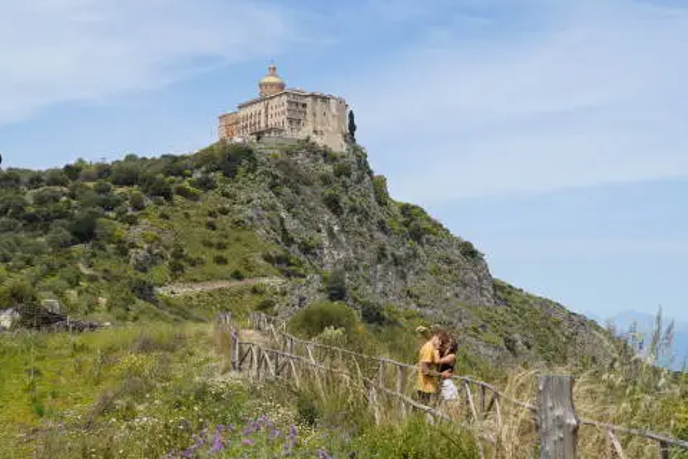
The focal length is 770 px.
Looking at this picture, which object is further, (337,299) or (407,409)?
(337,299)

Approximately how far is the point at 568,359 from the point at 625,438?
1.43 meters

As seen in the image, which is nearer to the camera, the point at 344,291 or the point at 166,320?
the point at 166,320

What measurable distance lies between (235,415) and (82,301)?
28844mm

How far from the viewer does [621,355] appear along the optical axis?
550cm

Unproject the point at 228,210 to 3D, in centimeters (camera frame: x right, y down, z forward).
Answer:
(-1142, -190, 7615)

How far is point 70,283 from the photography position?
139ft

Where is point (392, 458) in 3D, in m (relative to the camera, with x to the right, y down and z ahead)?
(0.46, 2.21, 7.41)

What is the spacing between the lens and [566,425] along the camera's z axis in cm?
518

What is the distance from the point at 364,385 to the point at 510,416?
4.53 metres

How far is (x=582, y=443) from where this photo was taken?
6.24 m

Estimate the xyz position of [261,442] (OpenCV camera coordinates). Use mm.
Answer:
(-779, 2011, 7227)

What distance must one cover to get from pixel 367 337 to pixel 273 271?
5003 cm

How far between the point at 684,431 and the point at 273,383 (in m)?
7.17

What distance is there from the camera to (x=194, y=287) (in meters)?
56.5

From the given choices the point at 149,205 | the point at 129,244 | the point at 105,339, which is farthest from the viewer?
the point at 149,205

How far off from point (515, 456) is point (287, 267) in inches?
2555

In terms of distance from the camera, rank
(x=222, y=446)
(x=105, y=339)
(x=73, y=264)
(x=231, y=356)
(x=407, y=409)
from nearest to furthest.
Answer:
(x=222, y=446)
(x=407, y=409)
(x=231, y=356)
(x=105, y=339)
(x=73, y=264)

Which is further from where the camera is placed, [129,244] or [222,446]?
[129,244]

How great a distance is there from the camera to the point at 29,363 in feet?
63.0

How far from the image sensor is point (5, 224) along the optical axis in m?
57.7

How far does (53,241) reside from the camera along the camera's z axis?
53.8 meters

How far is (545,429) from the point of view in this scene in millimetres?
5269
